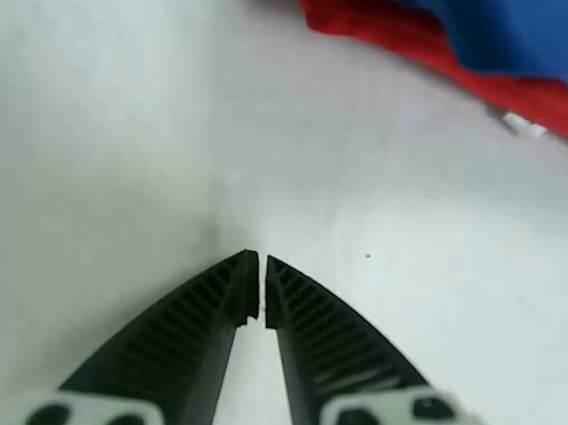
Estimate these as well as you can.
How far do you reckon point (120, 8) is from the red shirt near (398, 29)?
6.9 cm
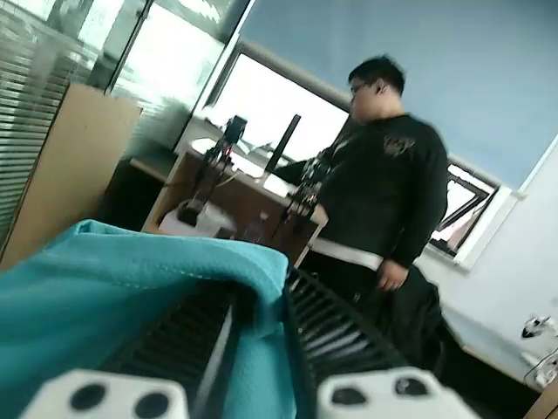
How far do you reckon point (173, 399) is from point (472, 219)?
277.6 cm
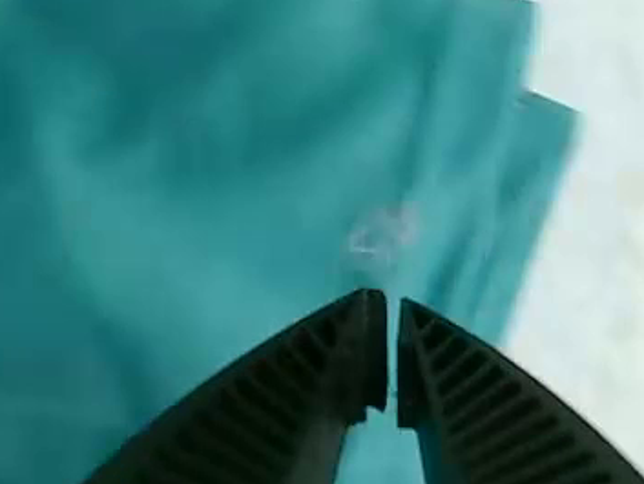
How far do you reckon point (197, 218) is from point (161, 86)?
3.3 cm
